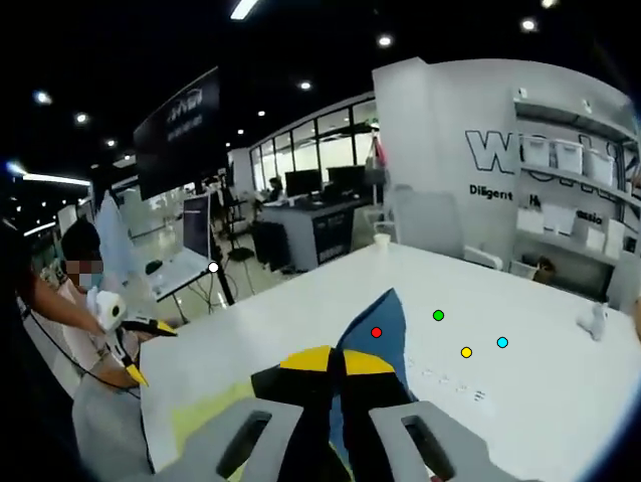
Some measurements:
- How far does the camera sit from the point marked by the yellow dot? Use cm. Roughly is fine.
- 35 cm.
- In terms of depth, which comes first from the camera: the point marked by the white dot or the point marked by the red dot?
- The point marked by the red dot.
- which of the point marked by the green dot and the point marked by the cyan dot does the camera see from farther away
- The point marked by the green dot.
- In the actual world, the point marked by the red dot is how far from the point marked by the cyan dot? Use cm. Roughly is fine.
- 49 cm.
